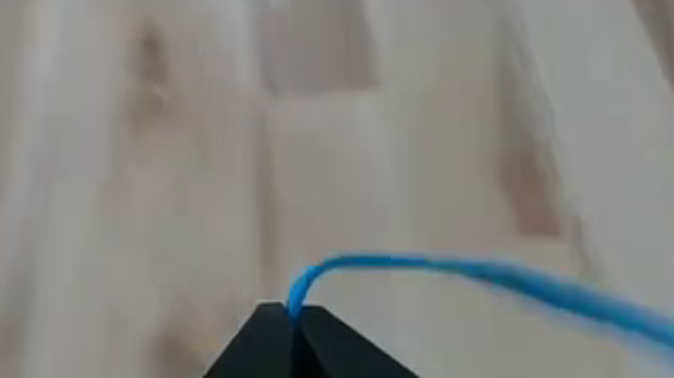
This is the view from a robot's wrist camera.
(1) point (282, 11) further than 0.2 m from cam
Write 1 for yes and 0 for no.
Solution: 1
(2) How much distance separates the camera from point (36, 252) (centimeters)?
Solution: 21.1 cm
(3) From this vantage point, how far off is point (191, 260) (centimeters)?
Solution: 20.8 cm
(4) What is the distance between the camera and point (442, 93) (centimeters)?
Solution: 23.8 cm
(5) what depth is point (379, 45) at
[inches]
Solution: 9.9 in
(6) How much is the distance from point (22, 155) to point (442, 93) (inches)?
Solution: 5.8 in
